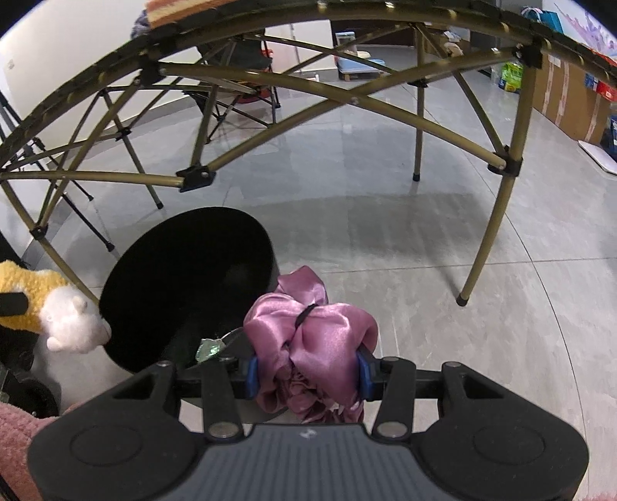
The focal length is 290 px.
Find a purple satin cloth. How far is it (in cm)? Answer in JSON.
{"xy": [309, 369], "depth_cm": 10.7}
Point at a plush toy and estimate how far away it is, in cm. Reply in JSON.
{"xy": [69, 312], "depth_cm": 15.4}
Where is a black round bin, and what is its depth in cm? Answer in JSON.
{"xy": [189, 280], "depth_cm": 39.8}
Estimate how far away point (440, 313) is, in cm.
50.1
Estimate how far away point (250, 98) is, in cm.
134.0
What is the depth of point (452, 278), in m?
0.544
